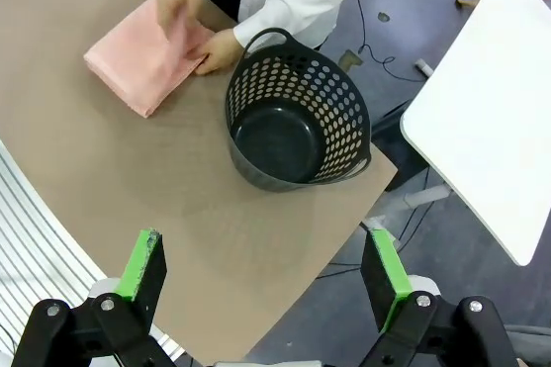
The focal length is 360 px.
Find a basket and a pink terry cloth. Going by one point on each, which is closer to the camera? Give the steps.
Basket: pixel (297, 117), depth ≈ 77.0 cm
Pink terry cloth: pixel (143, 65), depth ≈ 68.2 cm
Depths: 68.2 < 77.0
Answer: pink terry cloth
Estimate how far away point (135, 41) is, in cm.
69.6
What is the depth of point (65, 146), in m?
0.683
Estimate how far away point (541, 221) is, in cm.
82.0
